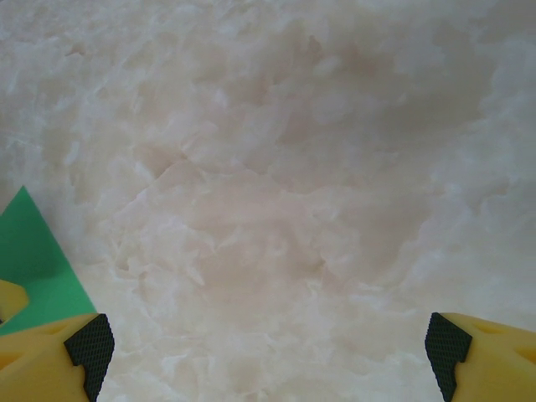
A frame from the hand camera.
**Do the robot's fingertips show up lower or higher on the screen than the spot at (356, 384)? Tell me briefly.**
In the photo, the robot's fingertips appear higher than the spot at (356, 384).

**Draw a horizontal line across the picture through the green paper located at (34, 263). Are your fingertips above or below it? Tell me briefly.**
In the picture, the fingertips are below the green paper located at (34, 263).

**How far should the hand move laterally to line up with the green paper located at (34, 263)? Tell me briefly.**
21.4 cm to the left, more or less.

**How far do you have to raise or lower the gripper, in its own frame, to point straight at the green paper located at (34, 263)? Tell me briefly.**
The gripper should go 10.6 cm down.

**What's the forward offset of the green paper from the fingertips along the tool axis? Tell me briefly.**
Around 17.8 cm forward.

